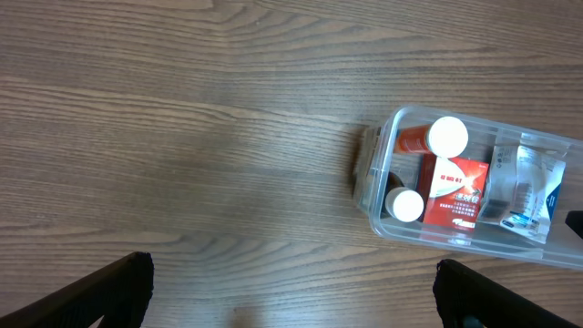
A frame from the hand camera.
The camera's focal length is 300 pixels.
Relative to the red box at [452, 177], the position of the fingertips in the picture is lower.
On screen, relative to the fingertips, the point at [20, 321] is lower.
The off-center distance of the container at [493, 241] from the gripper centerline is 238 mm right.
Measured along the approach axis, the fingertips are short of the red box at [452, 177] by 242 mm.
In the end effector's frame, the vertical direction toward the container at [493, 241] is down.
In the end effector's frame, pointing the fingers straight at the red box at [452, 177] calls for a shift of 192 mm right and 98 mm down.
